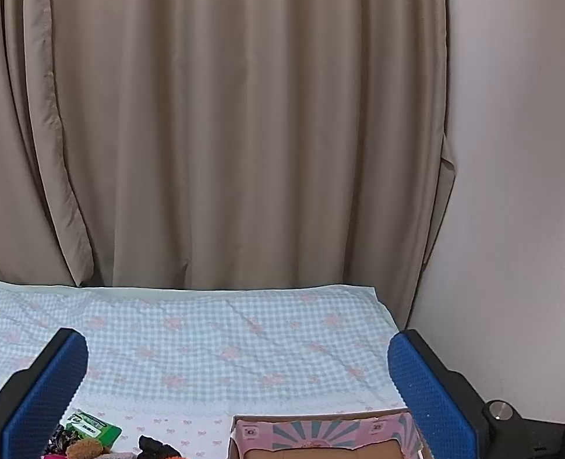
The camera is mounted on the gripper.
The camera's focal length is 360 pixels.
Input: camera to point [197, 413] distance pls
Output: It's roughly 63 cm from the lens.
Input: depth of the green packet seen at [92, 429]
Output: That's 52 cm.
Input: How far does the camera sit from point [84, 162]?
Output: Its depth is about 90 cm.
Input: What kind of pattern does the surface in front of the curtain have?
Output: Pale blue and white checks
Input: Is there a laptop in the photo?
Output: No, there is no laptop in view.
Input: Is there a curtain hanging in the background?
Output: Yes, a long curtain hangs in the background.
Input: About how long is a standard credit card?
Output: About 8.6 centimetres
